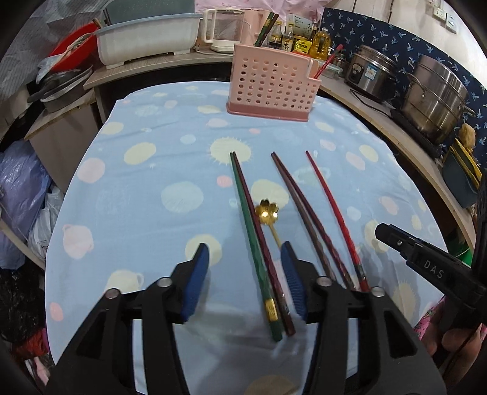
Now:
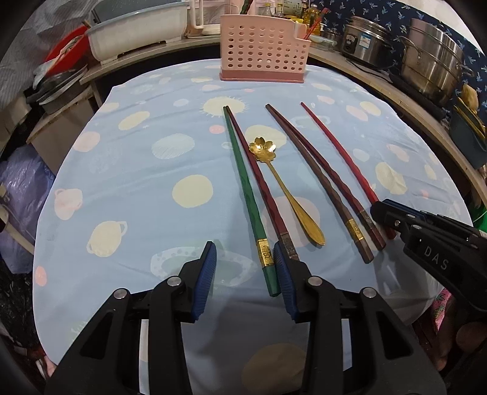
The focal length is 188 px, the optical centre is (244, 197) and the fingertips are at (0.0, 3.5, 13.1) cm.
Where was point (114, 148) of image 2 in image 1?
[121, 186]
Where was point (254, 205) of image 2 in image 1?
[262, 270]
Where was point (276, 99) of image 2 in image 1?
[282, 145]
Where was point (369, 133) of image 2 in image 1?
[365, 186]
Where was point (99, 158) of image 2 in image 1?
[106, 196]
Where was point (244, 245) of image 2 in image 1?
[251, 304]
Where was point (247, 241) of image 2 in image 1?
[252, 300]
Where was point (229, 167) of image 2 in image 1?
[236, 229]
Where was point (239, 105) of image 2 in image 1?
[245, 151]
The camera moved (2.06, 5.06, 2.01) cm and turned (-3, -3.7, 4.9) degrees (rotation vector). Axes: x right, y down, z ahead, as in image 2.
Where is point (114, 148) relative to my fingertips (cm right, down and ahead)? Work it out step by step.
In image 1: (121, 186)
Lens distortion: too large to triangulate
Depth by eye ≈ 19.0 cm
Right of the camera ≈ -16.3 cm
Down from the camera ≈ -6.2 cm
Offset = (right, down, depth) - fingertips = (-16.3, -6.2, 19.0) - (0.0, 3.5, 13.1) = (-16.3, -9.7, 5.9) cm
If I closed now, would that point be between the fingertips? no
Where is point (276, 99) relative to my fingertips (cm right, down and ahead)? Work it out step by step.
In image 1: (282, 145)
Lens distortion: too large to triangulate
Depth by eye ≈ 27.3 cm
Right of the camera ≈ 5.3 cm
Down from the camera ≈ -16.0 cm
Offset = (right, down, depth) - fingertips = (5.3, -16.0, 27.3) - (0.0, 3.5, 13.1) = (5.3, -19.5, 14.2) cm
If I closed now, would that point be between the fingertips? no
